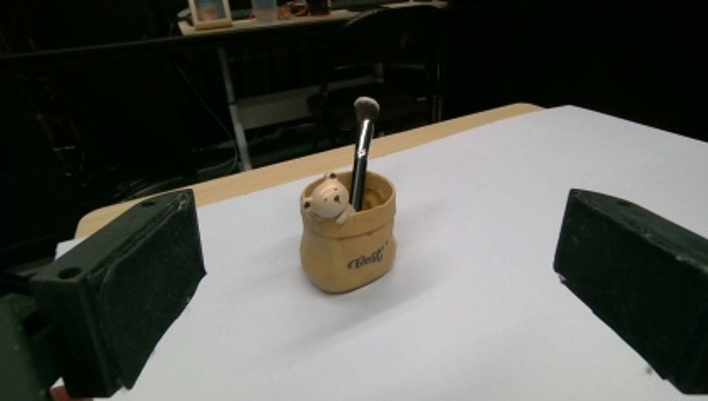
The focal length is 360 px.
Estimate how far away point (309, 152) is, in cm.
187.5
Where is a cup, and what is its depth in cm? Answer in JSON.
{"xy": [348, 246], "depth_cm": 27.4}
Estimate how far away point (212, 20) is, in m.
1.124
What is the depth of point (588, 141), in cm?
52.8
